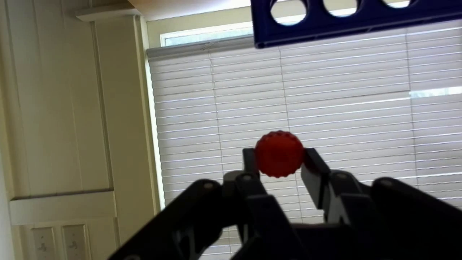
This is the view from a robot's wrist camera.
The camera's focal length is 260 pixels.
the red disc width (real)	29 mm
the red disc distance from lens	158 mm
